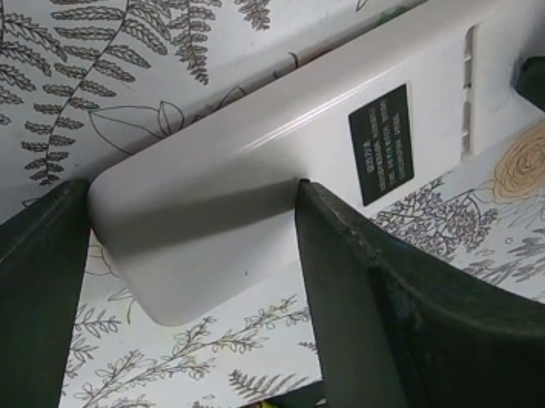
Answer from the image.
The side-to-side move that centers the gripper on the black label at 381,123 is 47 mm right.
